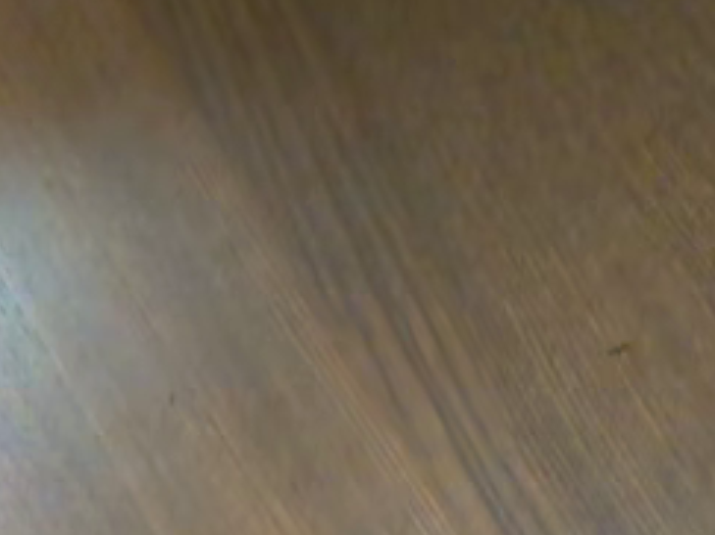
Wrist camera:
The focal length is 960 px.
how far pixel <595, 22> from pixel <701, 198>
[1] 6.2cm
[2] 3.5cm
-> [1]
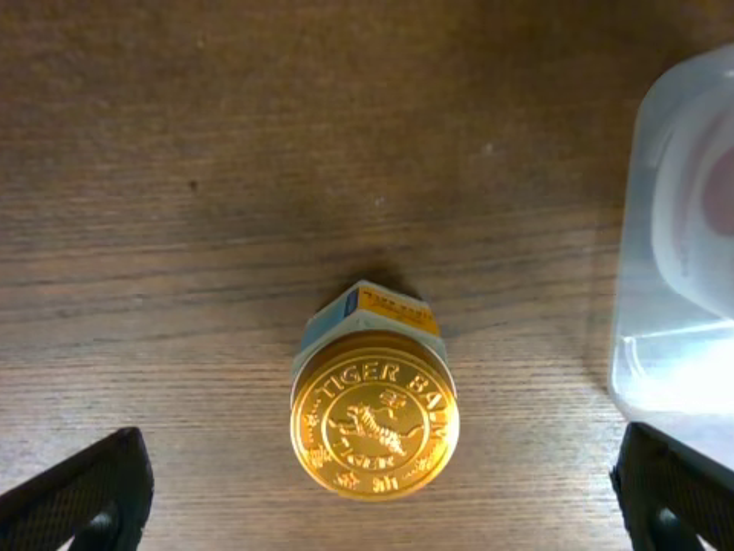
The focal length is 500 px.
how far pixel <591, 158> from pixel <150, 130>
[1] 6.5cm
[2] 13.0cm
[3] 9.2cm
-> [2]
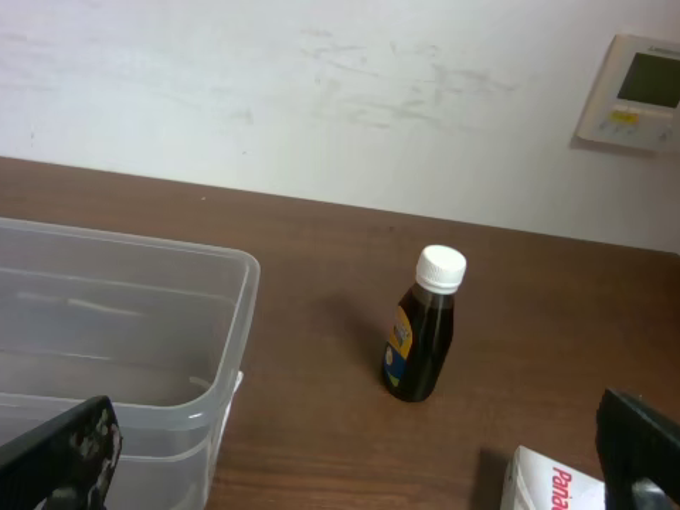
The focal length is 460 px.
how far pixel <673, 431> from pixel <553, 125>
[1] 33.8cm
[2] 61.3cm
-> [2]
